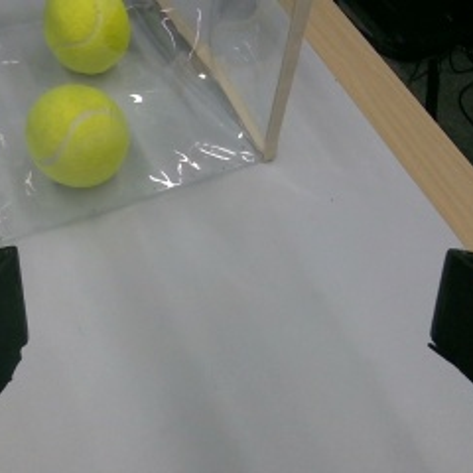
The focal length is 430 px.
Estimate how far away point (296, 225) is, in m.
0.323
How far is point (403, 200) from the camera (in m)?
0.352
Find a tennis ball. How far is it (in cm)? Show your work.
Pixel: (87, 24)
Edge pixels: (46, 37), (129, 37)
Apparent size = 129 - 46 = 83 px
Real size: about 6.3 cm
Depth = focal length * real size / apparent size = 430 * 6.3 / 83 = 32.6 cm
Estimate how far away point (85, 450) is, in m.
0.233
